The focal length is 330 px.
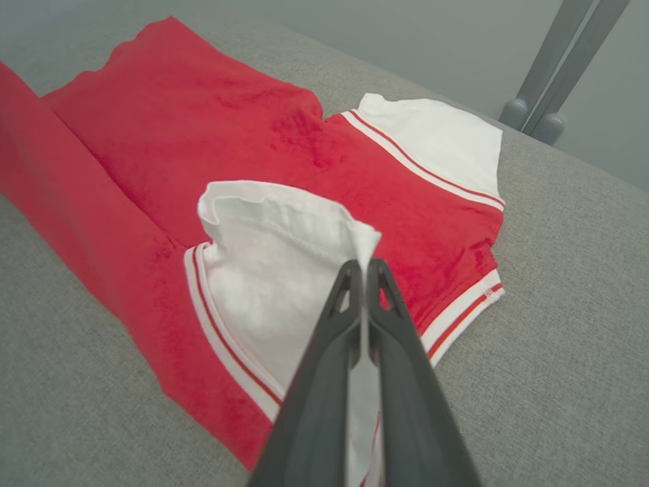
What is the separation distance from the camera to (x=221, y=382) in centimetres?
18.3

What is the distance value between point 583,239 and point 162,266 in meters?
0.309

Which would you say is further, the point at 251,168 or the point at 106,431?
the point at 251,168

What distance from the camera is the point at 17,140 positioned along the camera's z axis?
25.5 cm

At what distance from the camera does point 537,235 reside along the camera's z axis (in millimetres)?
249

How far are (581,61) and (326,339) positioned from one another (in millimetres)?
620

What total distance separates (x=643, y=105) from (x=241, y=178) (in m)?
0.587

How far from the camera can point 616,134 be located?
1.611ft

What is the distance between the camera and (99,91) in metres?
0.335

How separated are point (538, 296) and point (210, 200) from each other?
21.9cm

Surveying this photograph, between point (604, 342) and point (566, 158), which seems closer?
point (604, 342)

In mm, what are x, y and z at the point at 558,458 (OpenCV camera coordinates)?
(132, 122, 174)

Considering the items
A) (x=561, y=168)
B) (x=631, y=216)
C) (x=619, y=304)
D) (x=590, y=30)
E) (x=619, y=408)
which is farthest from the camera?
(x=590, y=30)

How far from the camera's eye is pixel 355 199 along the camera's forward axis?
258 millimetres

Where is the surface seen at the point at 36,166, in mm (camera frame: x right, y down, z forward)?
(-207, -56, 249)

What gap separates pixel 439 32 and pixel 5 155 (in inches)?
24.11

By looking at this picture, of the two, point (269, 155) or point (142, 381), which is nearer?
point (142, 381)

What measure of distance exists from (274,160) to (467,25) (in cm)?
46.8

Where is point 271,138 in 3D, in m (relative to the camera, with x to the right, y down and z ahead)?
(-0.046, -0.092, 0.296)

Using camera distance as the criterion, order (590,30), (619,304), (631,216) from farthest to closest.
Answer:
(590,30), (631,216), (619,304)

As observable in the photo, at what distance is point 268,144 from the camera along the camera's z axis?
0.964 feet

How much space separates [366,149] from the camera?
28.0 cm

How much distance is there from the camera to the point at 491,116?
606 mm
